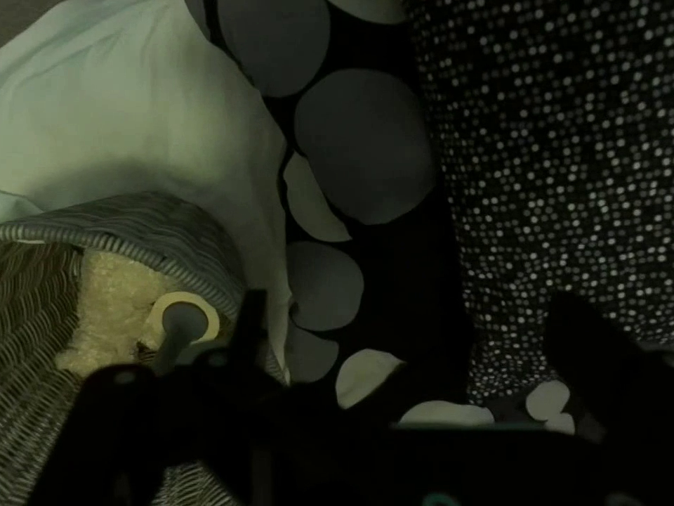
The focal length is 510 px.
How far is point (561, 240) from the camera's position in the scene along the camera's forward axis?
0.366 meters

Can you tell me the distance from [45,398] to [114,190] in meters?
0.208

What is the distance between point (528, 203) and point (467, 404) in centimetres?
23.1

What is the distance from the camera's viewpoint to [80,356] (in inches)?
17.66

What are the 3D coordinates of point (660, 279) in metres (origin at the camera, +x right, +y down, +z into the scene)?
(0.224, 0.018, 0.372)

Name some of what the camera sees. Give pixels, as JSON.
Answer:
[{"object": "pale ring", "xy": [184, 320]}]

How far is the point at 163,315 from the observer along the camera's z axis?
1.491 feet

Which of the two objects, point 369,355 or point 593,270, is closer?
point 593,270

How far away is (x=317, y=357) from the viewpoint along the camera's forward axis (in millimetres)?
540

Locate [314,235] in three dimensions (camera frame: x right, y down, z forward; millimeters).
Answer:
(-21, -16, 476)

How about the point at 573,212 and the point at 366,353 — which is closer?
the point at 573,212

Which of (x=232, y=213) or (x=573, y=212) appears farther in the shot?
(x=232, y=213)

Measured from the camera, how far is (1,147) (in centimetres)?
49.6

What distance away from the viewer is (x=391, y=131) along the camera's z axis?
39.9 cm

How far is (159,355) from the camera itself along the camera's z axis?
17.53 inches

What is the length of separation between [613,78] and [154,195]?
39.7cm

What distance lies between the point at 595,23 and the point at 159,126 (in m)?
0.376

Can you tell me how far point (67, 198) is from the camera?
1.678 feet
